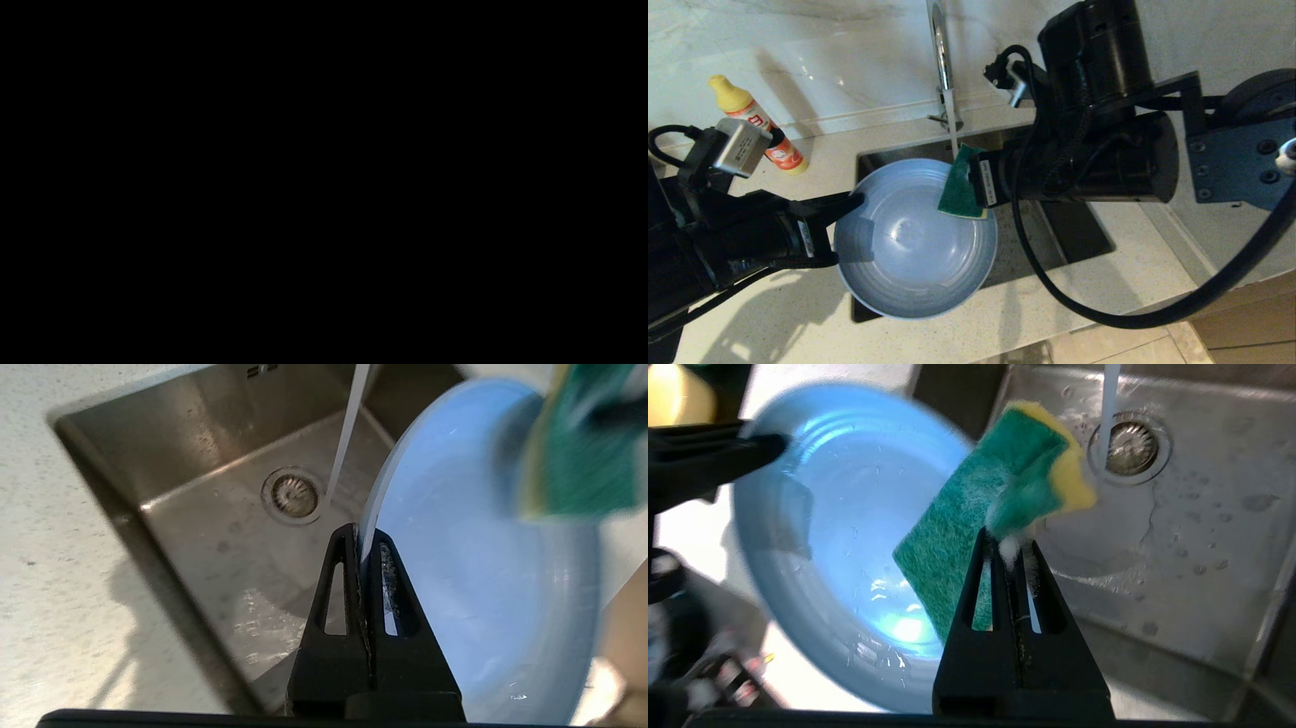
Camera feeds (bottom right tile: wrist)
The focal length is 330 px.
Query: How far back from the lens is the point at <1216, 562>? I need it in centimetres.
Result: The camera is 41.6 cm from the point at <1216, 562>.
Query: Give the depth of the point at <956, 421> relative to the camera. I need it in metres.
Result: Depth: 0.455 m.
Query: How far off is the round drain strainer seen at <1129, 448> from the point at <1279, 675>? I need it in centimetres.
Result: Close to 33.0 cm.
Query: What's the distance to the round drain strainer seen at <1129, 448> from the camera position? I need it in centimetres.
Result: The round drain strainer seen at <1129, 448> sits about 46.2 cm away.
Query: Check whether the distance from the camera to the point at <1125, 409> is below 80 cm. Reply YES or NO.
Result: YES.
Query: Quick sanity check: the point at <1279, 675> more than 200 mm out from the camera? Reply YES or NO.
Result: YES.
